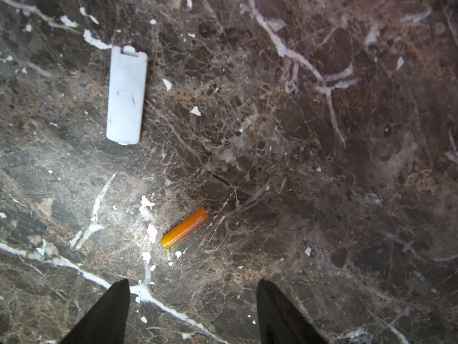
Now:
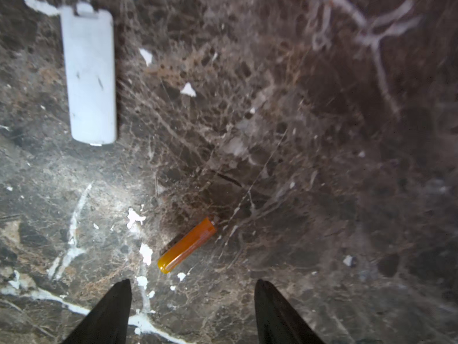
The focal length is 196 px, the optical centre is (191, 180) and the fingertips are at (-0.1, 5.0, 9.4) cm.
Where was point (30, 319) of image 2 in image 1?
[49, 282]
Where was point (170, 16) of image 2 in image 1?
[187, 59]
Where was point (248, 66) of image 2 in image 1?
[239, 98]
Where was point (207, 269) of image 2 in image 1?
[199, 250]
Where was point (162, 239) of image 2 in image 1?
[166, 223]
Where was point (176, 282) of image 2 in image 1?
[174, 259]
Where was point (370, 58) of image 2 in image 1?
[325, 102]
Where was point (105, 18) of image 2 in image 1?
[142, 56]
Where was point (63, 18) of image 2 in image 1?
[113, 53]
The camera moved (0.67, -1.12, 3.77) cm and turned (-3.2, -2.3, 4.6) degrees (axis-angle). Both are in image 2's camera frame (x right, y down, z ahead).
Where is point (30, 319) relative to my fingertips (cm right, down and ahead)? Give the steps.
Same point in image 1: (49, 282)
Lens distortion: small
With the camera's turn undone = (49, 282) rotated by (3.2, 2.3, -4.6) degrees = (72, 276)
Disparity in y = 276 − 319 = -43 px
Pixels from centre = 276 − 180 = 96 px
Depth = (focal length × move down − pixels from centre × move ahead) ÷ disparity = (196 × (-1.12) − 96 × 3.77) ÷ (-43) = (-219.52 − 361.92) ÷ (-43) = -581.44 ÷ (-43) = 13.5 cm
Right of the camera ≈ -11.2 cm
Down from the camera ≈ 8.9 cm
From the fingertips = (right, down, depth) − fingertips = (-11.2, 8.9, 13.5) − (-0.1, 5.0, 9.4) = (-11.1, 3.9, 4.1) cm
Between the fingers? no
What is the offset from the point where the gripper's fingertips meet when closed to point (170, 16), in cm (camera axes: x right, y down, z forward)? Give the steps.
Same point in image 1: (187, 59)
Lens distortion: small
With the camera's turn undone = (187, 59) rotated by (3.2, 2.3, -4.6) degrees = (184, 44)
Disparity in y = 44 − 16 = 28 px
Pixels from centre = 44 − 180 = -136 px
Depth = (focal length × move down − pixels from centre × move ahead) ÷ disparity = (196 × (-1.12) − (-136) × 3.77) ÷ 28 = (-219.52 − (-512.72)) ÷ 28 = 293.2 ÷ 28 = 10.5 cm
Right of the camera ≈ -1.1 cm
Down from the camera ≈ -8.3 cm
From the fingertips = (right, down, depth) − fingertips = (-1.1, -8.3, 10.5) − (-0.1, 5.0, 9.4) = (-1.0, -13.3, 1.1) cm
Between the fingers? no
